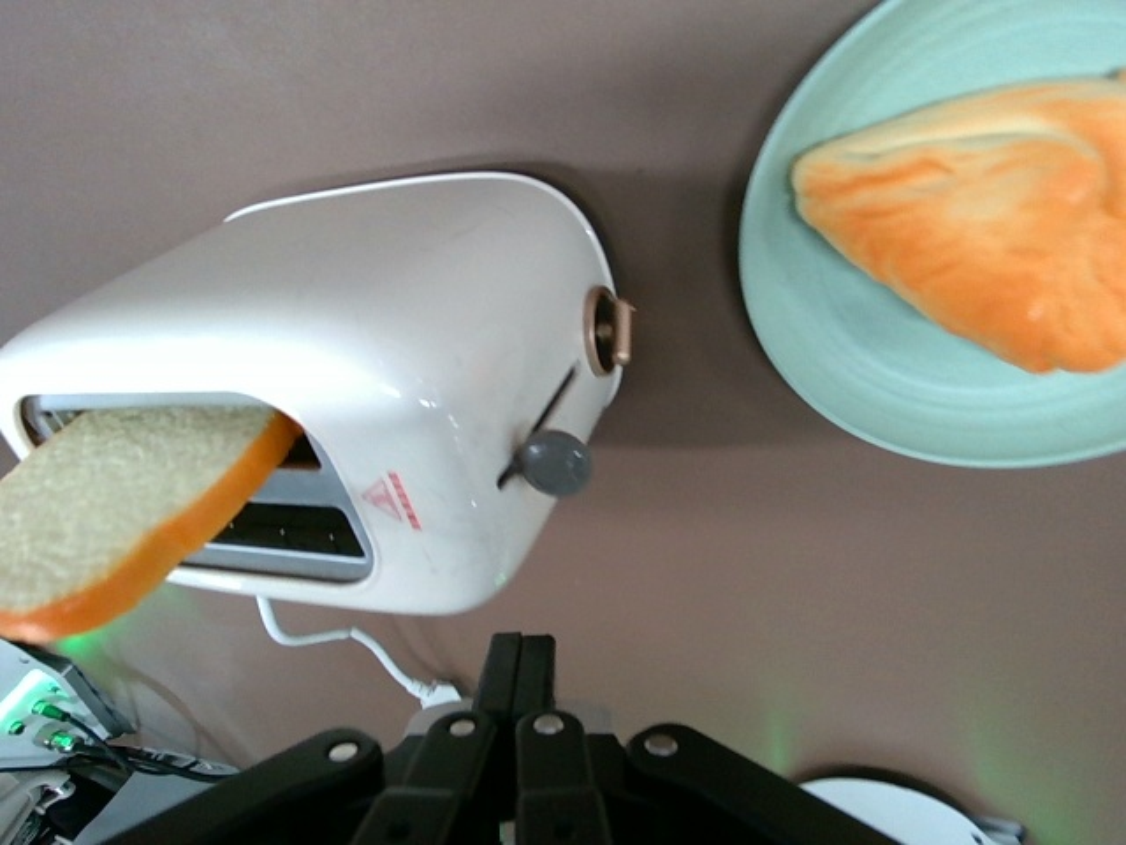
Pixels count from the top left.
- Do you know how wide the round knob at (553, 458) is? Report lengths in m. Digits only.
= 0.023
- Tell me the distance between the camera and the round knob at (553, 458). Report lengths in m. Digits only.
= 0.216
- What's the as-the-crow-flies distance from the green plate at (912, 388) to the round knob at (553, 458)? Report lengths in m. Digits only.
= 0.184
